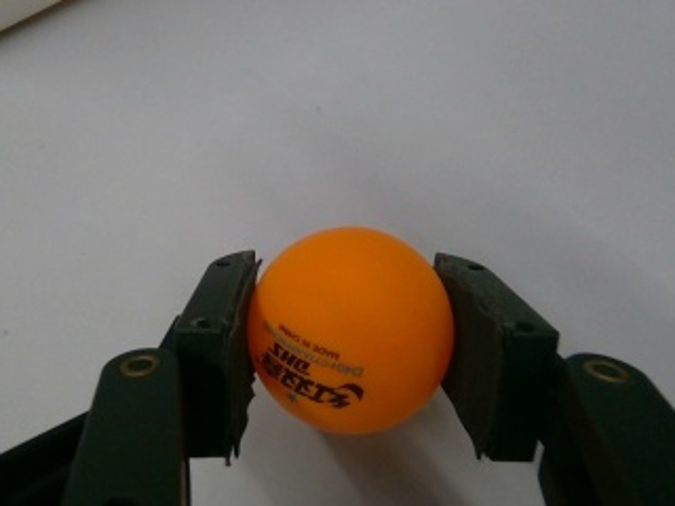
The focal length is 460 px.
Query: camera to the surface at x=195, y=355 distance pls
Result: Approx. 65 mm.
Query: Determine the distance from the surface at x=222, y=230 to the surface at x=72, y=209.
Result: Approx. 55 mm.
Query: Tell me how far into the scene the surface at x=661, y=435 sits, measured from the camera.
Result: Approx. 55 mm.
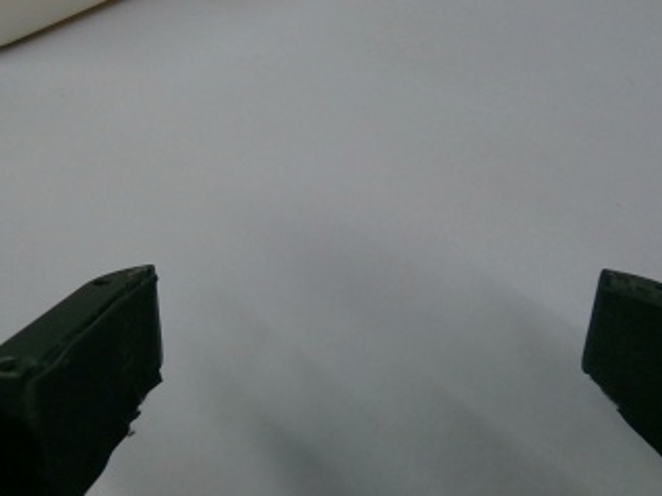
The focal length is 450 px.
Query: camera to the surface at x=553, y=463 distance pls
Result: Approx. 110 mm.
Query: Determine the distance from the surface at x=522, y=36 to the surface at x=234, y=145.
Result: Approx. 160 mm.
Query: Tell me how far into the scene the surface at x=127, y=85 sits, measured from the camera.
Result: Approx. 235 mm.
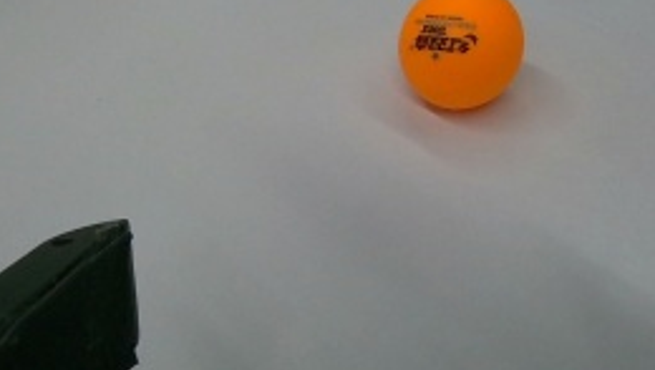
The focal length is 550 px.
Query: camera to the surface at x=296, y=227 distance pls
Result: Approx. 160 mm.
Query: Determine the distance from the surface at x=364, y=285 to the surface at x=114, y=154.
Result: Approx. 100 mm.
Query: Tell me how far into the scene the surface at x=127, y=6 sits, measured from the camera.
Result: Approx. 248 mm.
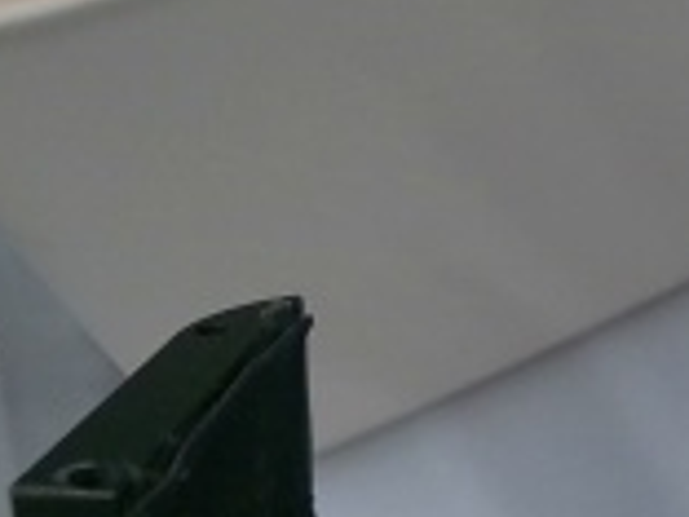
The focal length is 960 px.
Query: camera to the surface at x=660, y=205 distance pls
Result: Approx. 218 mm.
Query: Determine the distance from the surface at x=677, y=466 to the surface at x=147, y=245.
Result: Approx. 138 mm.
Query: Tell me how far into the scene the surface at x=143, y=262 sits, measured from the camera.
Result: Approx. 182 mm.
